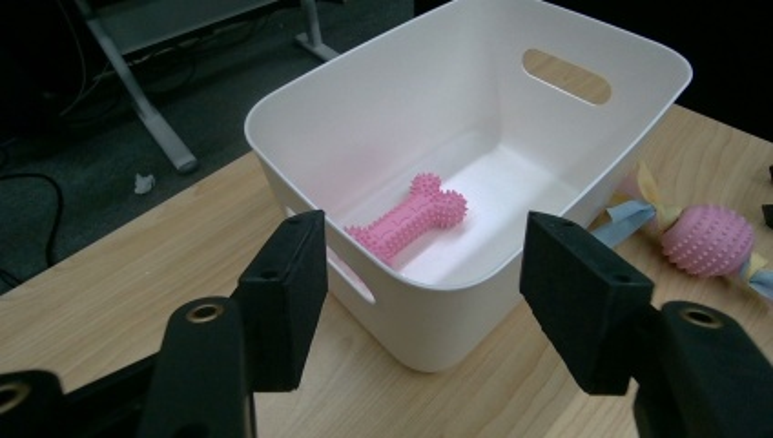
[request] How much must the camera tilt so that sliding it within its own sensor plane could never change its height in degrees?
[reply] 37 deg
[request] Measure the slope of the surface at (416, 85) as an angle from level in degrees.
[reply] 85 deg
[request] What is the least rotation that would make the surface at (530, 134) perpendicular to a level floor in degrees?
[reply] 4 deg
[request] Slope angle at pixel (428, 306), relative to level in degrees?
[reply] 89 deg
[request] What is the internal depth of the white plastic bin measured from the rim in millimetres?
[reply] 141 mm
